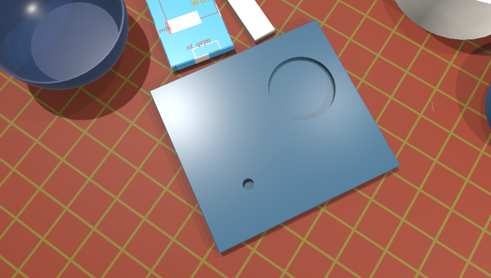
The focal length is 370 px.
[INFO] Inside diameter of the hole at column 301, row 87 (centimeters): 5.1 centimeters
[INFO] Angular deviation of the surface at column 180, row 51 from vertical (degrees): 90 deg
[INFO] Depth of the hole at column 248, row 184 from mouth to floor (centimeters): 0.5 centimeters
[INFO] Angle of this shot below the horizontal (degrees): 76 deg
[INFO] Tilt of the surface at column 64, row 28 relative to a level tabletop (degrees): 0 deg
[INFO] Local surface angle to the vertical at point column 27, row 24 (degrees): 43 deg
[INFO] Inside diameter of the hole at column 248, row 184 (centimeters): 0.8 centimeters
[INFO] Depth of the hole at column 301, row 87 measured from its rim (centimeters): 0.4 centimeters
